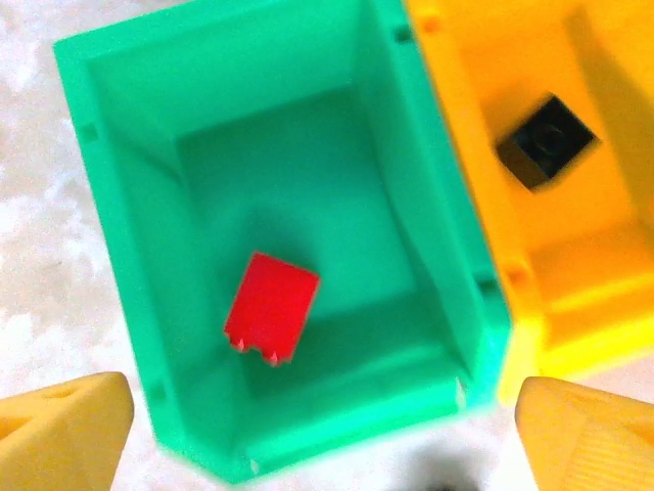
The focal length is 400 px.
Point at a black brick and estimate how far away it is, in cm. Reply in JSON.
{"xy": [547, 141], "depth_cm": 18.5}
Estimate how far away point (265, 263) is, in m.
0.18
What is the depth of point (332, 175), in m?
0.21
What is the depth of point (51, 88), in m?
0.22
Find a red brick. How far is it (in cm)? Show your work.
Position in the image: (271, 308)
Endpoints: (255, 347), (289, 263)
Size in the image = √((289 - 255)² + (347 - 263)²) = 91 px
Real size ≈ 4.0 cm
Depth = focal length × real size / size in the image = 400 × 4.0 / 91 = 17.6 cm
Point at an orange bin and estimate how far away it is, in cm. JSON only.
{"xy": [480, 153], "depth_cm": 13.2}
